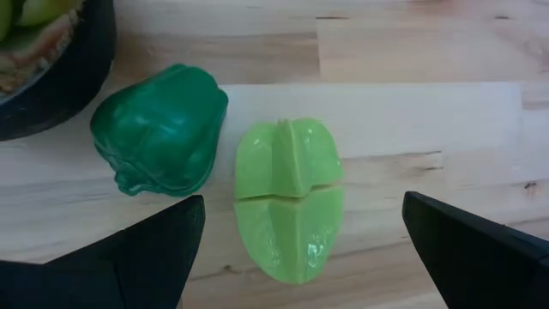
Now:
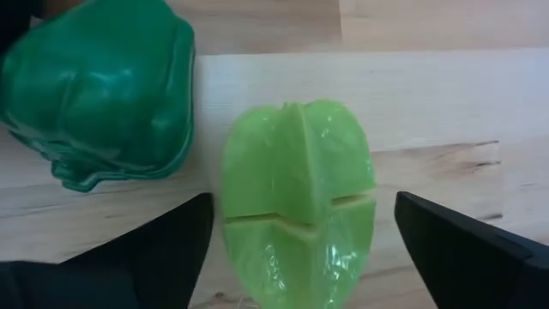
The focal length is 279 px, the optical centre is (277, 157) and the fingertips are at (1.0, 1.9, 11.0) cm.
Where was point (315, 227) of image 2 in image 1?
[299, 201]
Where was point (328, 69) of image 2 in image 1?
[311, 96]
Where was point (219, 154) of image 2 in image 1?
[233, 154]
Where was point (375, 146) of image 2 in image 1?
[347, 153]
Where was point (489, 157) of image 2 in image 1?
[435, 163]
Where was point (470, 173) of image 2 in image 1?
[421, 175]
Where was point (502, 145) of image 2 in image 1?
[444, 154]
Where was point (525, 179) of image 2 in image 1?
[464, 181]
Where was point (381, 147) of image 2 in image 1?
[351, 154]
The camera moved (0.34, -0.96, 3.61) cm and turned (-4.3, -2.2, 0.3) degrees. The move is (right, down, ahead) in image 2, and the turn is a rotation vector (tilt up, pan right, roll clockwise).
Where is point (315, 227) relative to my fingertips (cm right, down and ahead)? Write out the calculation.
Match in image 1: (299, 201)
Lens distortion: small
Corrected for the turn = (299, 201) rotated by (4.3, 2.2, -0.3) degrees = (310, 180)
Parallax in y = 180 - 227 = -47 px
Pixels from centre = 180 - 157 = 23 px
Depth = (focal length * move down - pixels from centre * move ahead) / parallax = (279 * (-0.96) - 23 * 3.61) / (-47) = (-267.84 - 83.03) / (-47) = -350.87 / (-47) = 7.5 cm
Right of the camera = (x - centre x) * depth / focal length = (315 - 277) * 7.5 / 279 = 1.0 cm
Down from the camera = (y - centre y) * depth / focal length = (227 - 157) * 7.5 / 279 = 1.9 cm
Offset = (right, down, depth) - fingertips = (1.0, 1.9, 7.5) - (1.0, 1.9, 11.0) = (0.0, 0.0, -3.5) cm
Between the fingers? maybe
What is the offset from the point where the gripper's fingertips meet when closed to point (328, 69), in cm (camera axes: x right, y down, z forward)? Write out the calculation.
Match in image 1: (311, 96)
Lens distortion: small
Corrected for the turn = (311, 96) rotated by (4.3, 2.2, -0.3) degrees = (322, 73)
Parallax in x = 322 - 328 = -6 px, too small to triangulate
Depth ~ 11.4 cm
Right of the camera = (x - centre x) * depth / focal length = (328 - 277) * 11.4 / 279 = 2.1 cm
Down from the camera = (y - centre y) * depth / focal length = (69 - 157) * 11.4 / 279 = -3.6 cm
Offset = (right, down, depth) - fingertips = (2.1, -3.6, 11.4) - (1.0, 1.9, 11.0) = (1.1, -5.5, 0.4) cm
Between the fingers? no
